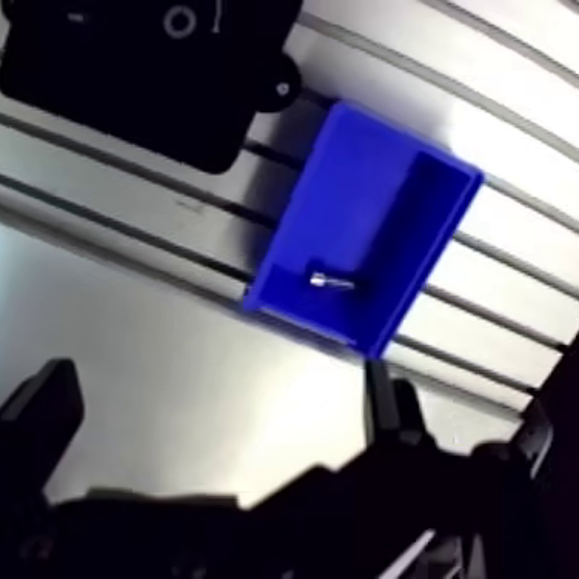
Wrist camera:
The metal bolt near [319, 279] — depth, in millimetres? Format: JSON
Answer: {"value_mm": 450}
